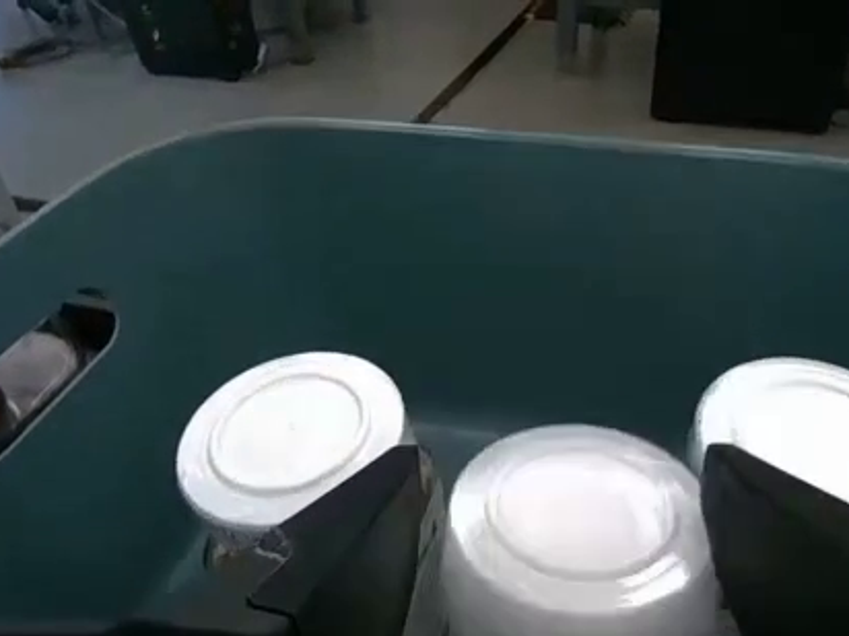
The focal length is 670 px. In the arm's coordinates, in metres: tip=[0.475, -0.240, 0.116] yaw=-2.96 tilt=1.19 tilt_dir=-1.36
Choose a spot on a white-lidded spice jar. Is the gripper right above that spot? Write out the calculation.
White-lidded spice jar: pixel (578, 517)
Spot straight below the gripper: (579, 496)
Offset right in the picture ≈ -0.001 m
Offset up in the picture ≈ -0.004 m
Picture right, in the arm's axes = (cos(yaw), sin(yaw)) = (cos(-2.96), sin(-2.96)) = (-0.984, -0.181)
Picture up, in the arm's axes = (-sin(yaw), cos(yaw)) = (0.181, -0.984)
Move = offset right · picture right + offset up · picture up = -0.001 · (-0.984, -0.181) + (-0.004) · (0.181, -0.984) = (0.000, 0.004) m
New position = tip + move = (0.475, -0.240) + (0.000, 0.004) = (0.475, -0.236) m
Length of the move = √(0.000² + 0.004²) = 0.004 m
Lined up (within 0.02 m)? 0.004 < 0.02, so yes
